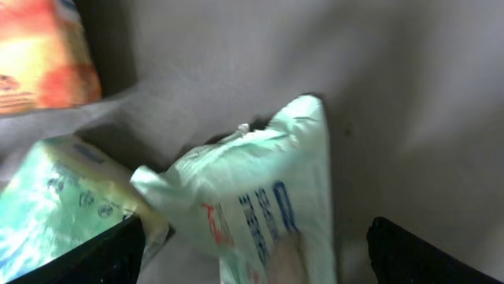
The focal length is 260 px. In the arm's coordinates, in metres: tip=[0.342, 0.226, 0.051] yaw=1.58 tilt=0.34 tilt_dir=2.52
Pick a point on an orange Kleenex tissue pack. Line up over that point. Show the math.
Orange Kleenex tissue pack: at (50, 80)
Where the gripper would land: (251, 233)
Error right in the picture ~ -0.064 m
Error up in the picture ~ 0.055 m
Picture right, in the arm's axes = (cos(yaw), sin(yaw)) = (cos(1.58), sin(1.58)) = (-0.009, 1.000)
Picture up, in the arm's axes = (-sin(yaw), cos(yaw)) = (-1.000, -0.009)
Move = error right * picture right + error up * picture up = -0.064 * (-0.009, 1.000) + 0.055 * (-1.000, -0.009) = (-0.054, -0.064) m
New position = tip + move = (0.342, 0.226) + (-0.054, -0.064) = (0.288, 0.162) m
Length of the move = sqrt((-0.054)**2 + (-0.064)**2) = 0.084 m
Lined up before moving (within 0.02 m)? 0.084 >= 0.02, so no
